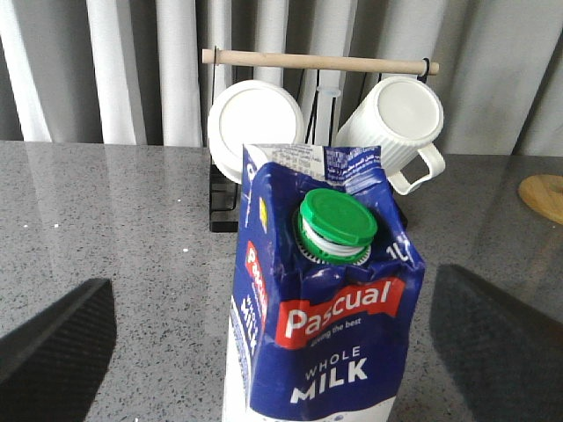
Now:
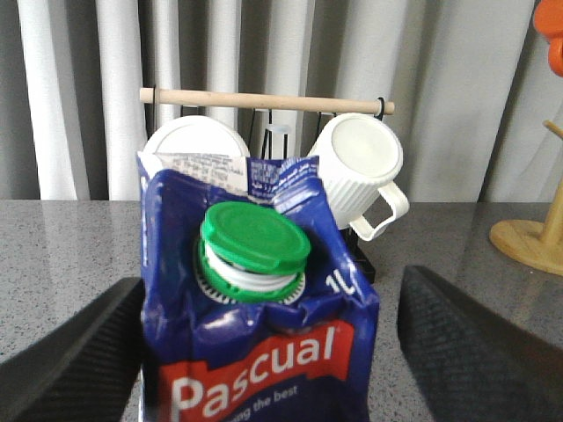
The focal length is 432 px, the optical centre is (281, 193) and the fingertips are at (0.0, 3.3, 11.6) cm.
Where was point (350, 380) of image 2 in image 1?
[398, 316]
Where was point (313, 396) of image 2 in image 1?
[371, 325]
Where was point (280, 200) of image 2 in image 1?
[350, 184]
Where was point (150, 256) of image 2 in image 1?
[269, 228]
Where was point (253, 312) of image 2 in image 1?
[338, 270]
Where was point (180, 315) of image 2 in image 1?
[293, 270]
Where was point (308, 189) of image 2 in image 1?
[373, 177]
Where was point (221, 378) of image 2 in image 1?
[317, 311]
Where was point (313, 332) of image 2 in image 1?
[375, 284]
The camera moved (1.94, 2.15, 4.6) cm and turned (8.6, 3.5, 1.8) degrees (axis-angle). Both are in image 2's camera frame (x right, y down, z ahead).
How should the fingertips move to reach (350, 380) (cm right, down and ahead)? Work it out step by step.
In image 1: (398, 316)
Lens distortion: small
Without the rotation = (398, 316) rotated by (-8.6, -3.5, -1.8) degrees = (381, 384)
Shift in x = 381 - 350 = 31 px
Pixels from centre = 381 - 281 = 100 px
Depth = (focal length * move right - pixels from centre * move ahead) / shift = (432 * 1.94 - 100 * 4.6) / 31 = (838.08 - 460) / 31 = 378.08 / 31 = 12.2 cm
Right of the camera = (x - centre x) * depth / focal length = (350 - 281) * 12.2 / 432 = 1.9 cm
Down from the camera = (y - centre y) * depth / focal length = (380 - 193) * 12.2 / 432 = 5.3 cm
From the fingertips = (right, down, depth) - fingertips = (1.9, 5.3, 12.2) - (0.0, 3.3, 11.6) = (1.9, 2.0, 0.6) cm
If I closed now, would that point be between the fingertips? no
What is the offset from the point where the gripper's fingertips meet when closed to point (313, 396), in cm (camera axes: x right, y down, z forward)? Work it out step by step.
In image 1: (371, 325)
Lens distortion: small
Without the rotation = (371, 325) rotated by (-8.6, -3.5, -1.8) degrees = (354, 395)
Shift in x = 354 - 313 = 41 px
Pixels from centre = 354 - 281 = 73 px
Depth = (focal length * move right - pixels from centre * move ahead) / shift = (432 * 1.94 - 73 * 4.6) / 41 = (838.08 - 335.8) / 41 = 502.28 / 41 = 12.3 cm
Right of the camera = (x - centre x) * depth / focal length = (313 - 281) * 12.3 / 432 = 0.9 cm
Down from the camera = (y - centre y) * depth / focal length = (396 - 193) * 12.3 / 432 = 5.8 cm
From the fingertips = (right, down, depth) - fingertips = (0.9, 5.8, 12.3) - (0.0, 3.3, 11.6) = (0.9, 2.5, 0.7) cm
If I closed now, would that point be between the fingertips? no
